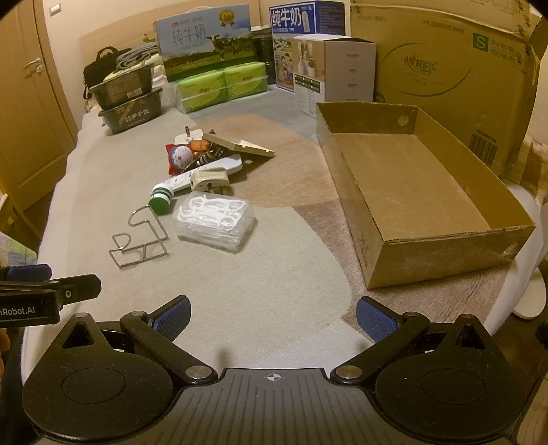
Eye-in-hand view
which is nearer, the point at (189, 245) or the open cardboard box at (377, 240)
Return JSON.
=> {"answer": "open cardboard box at (377, 240)"}
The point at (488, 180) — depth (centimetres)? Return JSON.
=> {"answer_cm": 24.7}
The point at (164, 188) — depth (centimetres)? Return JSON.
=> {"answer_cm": 32.6}
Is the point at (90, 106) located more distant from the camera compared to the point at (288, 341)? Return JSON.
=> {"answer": true}
